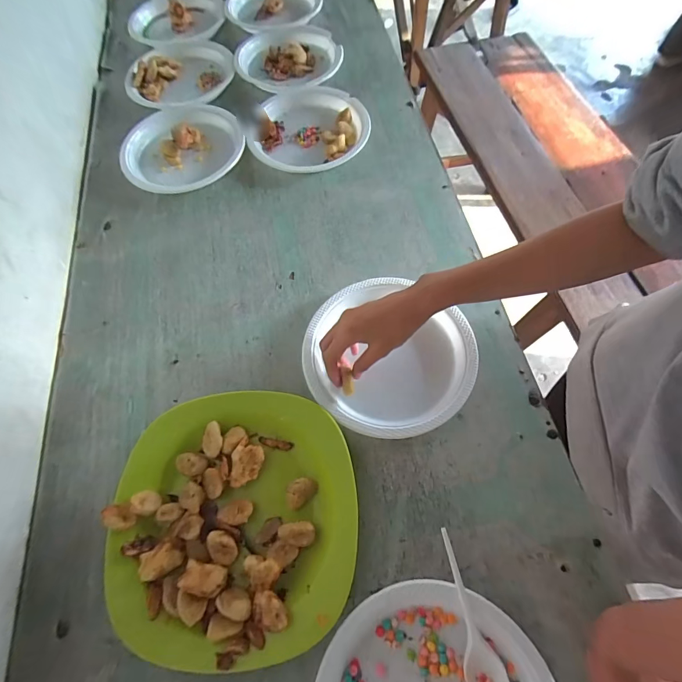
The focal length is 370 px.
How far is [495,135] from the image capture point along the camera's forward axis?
97.0cm

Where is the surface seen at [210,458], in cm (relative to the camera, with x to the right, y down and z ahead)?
(-14.7, 13.2, 40.9)

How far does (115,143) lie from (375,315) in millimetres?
604

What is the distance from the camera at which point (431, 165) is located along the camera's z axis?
596 mm

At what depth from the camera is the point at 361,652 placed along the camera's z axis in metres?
0.339

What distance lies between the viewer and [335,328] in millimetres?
394

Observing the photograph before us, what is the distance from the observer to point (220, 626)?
33.4 cm

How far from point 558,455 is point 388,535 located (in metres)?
0.208

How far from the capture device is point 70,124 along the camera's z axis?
0.605 m

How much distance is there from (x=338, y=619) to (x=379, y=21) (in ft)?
3.618

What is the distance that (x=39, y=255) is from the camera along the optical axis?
488 millimetres

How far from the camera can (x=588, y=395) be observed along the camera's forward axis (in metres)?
0.533

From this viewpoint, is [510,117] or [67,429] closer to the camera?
[67,429]

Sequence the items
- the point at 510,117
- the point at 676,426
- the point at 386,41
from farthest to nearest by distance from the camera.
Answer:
the point at 510,117, the point at 386,41, the point at 676,426

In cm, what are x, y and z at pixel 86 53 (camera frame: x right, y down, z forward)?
(-49.2, -55.5, 70.5)

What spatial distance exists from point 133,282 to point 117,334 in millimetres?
84

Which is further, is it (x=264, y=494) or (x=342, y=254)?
(x=342, y=254)

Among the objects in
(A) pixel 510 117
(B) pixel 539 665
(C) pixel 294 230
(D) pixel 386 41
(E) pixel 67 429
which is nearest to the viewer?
(B) pixel 539 665

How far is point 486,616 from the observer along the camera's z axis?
33.1 cm

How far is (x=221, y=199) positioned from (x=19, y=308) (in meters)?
0.308

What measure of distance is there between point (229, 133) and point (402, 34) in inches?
46.92

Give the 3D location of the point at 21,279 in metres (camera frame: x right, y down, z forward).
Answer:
(-0.394, -0.076, 0.451)

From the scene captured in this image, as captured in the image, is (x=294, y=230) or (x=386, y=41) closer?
(x=294, y=230)
